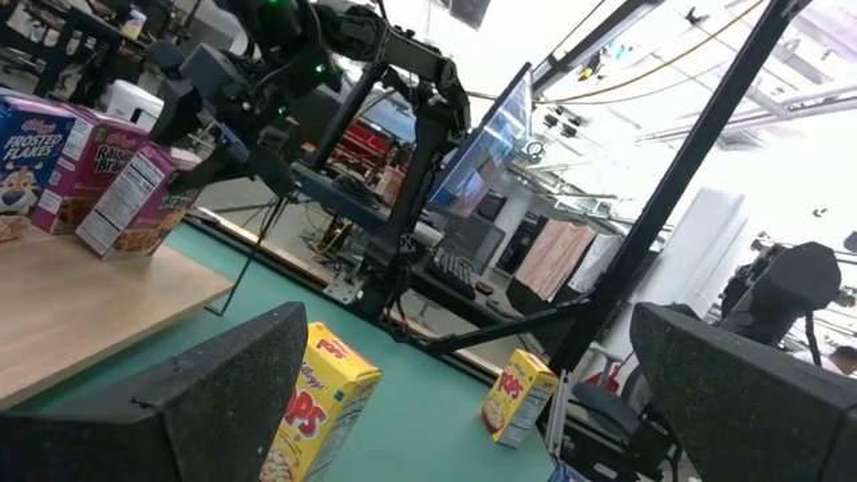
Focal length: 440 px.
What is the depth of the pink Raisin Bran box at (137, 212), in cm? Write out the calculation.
True size: about 13.2 cm
Opposite edges: (103, 257), (185, 151)
Size in pixels = sqrt((185 - 103)^2 + (257 - 151)^2) = 134 px
Depth = focal length * true size / size in pixels = 440 * 13.2 / 134 = 43.3 cm
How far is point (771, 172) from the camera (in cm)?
356.8
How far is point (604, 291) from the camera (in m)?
0.74
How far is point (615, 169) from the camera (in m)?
4.42
